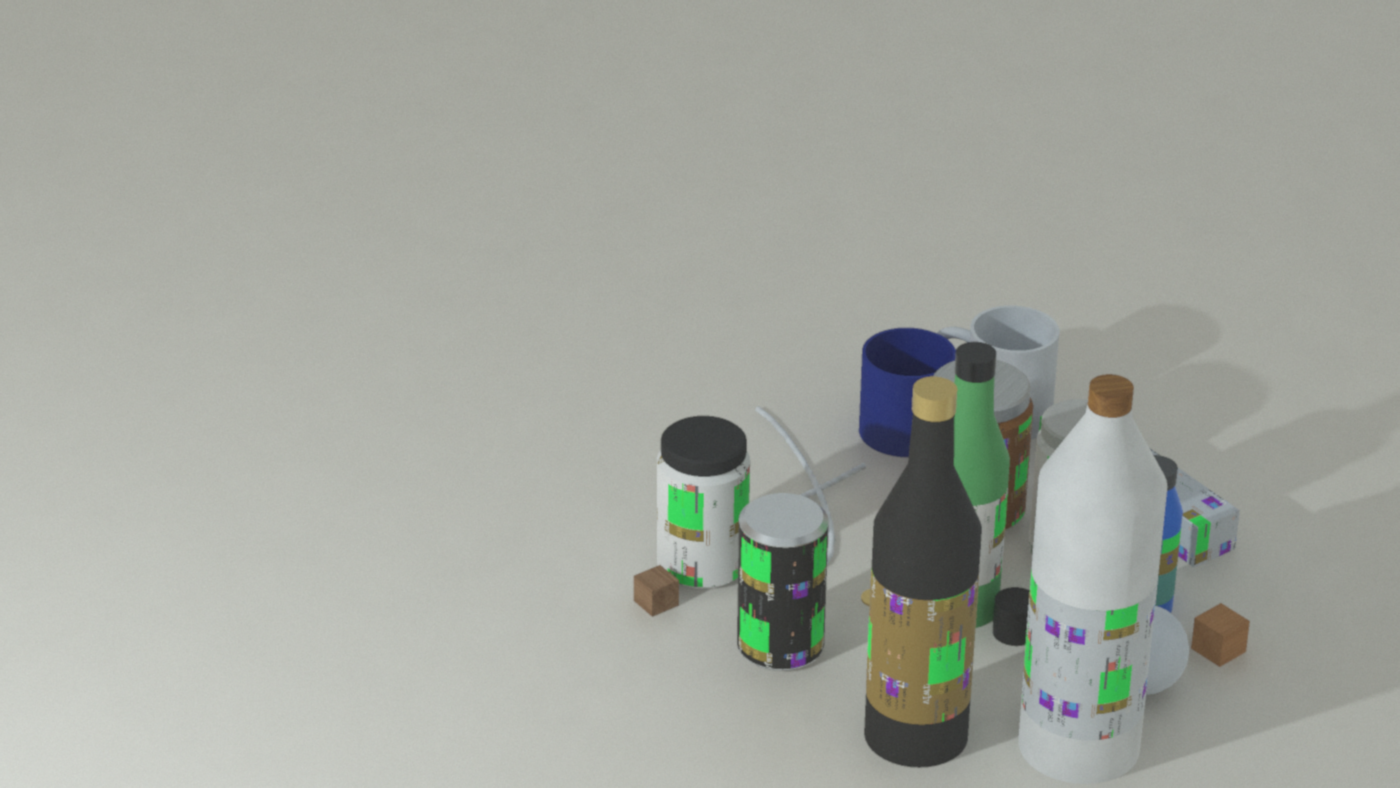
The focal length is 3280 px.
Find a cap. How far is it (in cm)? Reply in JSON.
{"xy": [1011, 616], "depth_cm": 247.0}
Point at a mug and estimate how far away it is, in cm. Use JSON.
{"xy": [895, 382], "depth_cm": 265.8}
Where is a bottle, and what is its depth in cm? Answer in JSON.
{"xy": [1092, 594], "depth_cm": 225.8}
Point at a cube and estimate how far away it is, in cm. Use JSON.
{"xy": [1220, 634], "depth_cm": 245.1}
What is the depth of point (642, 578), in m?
2.51
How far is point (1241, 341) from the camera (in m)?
2.85
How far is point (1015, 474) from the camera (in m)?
2.58
